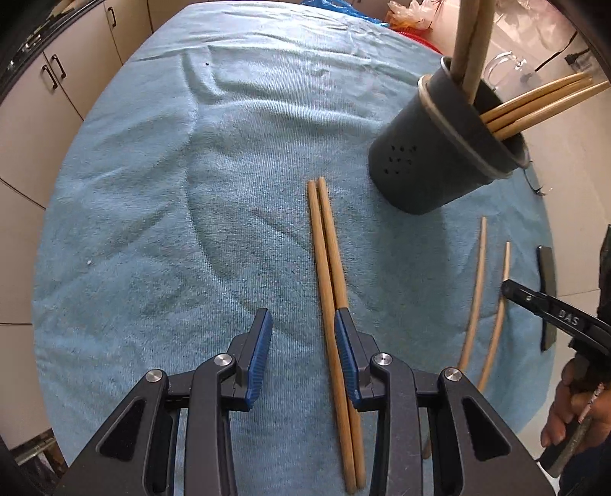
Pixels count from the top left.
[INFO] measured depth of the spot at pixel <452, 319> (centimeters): 16.0
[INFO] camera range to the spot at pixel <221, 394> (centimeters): 6.1
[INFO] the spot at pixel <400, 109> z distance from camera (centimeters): 19.8
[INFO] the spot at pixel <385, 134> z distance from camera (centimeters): 14.4
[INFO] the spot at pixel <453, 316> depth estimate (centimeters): 16.1
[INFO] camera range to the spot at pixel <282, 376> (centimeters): 12.6
